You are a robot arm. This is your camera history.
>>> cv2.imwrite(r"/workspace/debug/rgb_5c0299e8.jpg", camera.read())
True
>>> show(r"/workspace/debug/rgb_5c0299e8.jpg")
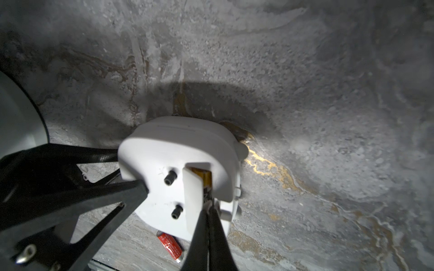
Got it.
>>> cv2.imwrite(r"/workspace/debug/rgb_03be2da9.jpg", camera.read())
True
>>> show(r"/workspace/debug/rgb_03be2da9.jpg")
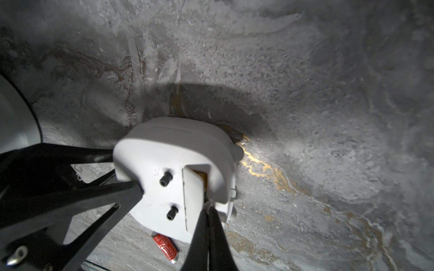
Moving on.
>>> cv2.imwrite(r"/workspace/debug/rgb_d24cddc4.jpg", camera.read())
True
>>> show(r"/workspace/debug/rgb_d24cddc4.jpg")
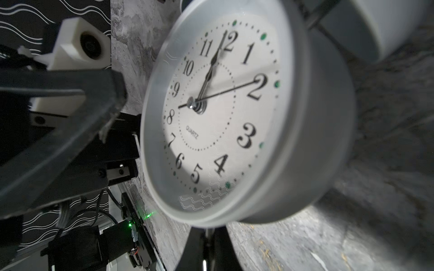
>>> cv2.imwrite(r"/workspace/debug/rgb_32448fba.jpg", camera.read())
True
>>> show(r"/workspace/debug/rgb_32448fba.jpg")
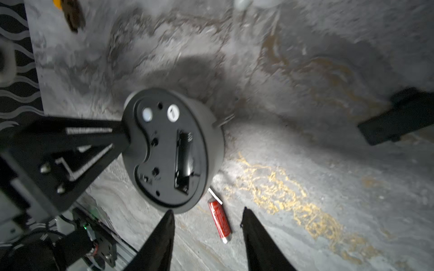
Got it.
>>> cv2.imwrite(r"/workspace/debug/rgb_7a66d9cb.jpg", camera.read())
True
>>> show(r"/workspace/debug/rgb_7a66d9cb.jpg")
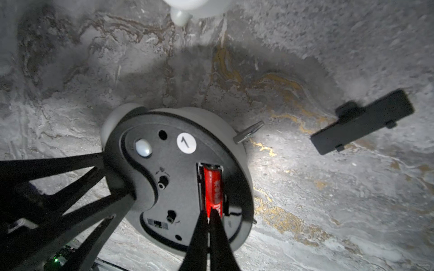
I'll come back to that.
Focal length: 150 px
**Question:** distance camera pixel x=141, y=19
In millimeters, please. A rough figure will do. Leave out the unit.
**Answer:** 127

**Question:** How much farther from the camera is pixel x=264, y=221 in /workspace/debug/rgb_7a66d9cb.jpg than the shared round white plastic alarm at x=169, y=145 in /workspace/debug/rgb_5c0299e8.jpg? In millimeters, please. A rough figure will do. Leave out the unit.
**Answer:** 66

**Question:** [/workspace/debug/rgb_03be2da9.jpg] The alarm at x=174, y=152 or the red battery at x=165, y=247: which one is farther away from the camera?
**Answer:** red battery

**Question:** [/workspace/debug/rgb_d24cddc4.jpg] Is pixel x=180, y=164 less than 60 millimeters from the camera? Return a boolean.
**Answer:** false

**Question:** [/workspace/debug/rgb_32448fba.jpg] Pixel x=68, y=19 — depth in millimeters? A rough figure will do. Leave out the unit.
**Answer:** 268

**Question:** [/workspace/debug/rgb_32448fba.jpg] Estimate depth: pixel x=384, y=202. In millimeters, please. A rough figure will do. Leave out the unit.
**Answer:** 113

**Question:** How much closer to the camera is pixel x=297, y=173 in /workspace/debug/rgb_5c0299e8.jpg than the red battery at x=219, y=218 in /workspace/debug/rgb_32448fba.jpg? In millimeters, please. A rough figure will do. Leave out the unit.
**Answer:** 61

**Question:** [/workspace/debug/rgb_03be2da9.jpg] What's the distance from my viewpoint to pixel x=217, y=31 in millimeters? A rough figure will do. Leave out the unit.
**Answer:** 96

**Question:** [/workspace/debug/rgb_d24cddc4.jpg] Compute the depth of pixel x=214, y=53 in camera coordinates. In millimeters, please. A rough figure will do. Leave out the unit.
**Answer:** 93

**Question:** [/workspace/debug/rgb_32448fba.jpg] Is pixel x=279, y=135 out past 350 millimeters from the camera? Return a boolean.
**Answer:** false

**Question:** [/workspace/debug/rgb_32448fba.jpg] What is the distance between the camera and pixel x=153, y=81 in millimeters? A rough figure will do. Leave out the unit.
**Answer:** 210

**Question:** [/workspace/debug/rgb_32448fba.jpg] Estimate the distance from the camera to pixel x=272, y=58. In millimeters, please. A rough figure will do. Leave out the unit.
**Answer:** 134

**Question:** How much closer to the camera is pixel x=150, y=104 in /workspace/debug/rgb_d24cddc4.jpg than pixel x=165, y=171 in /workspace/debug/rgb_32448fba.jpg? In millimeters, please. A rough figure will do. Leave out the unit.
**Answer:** 21

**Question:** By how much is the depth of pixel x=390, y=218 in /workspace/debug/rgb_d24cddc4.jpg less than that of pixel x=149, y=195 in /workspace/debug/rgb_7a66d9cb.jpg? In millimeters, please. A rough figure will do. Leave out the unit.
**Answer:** 42

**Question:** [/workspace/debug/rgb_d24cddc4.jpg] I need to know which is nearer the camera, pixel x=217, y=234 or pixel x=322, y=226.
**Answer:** pixel x=217, y=234

